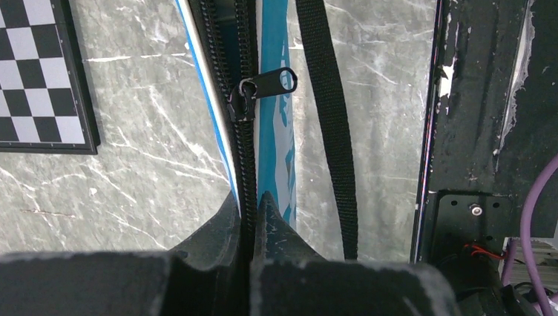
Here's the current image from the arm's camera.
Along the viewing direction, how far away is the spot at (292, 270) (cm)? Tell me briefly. Measured from the camera, the spot at (292, 270) is 3.4 cm away.
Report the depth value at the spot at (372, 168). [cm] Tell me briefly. The estimated depth of the spot at (372, 168) from the camera is 36.2 cm.
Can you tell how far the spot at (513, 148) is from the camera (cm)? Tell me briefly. From where the picture was taken, the spot at (513, 148) is about 32.2 cm away.
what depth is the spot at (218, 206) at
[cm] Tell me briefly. The depth of the spot at (218, 206) is 41.9 cm.
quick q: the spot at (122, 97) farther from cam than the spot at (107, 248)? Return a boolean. False
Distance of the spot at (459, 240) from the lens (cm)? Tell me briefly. The spot at (459, 240) is at a depth of 36.2 cm.
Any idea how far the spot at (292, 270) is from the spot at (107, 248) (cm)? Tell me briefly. The Euclidean distance from the spot at (292, 270) to the spot at (107, 248) measures 54.2 cm.
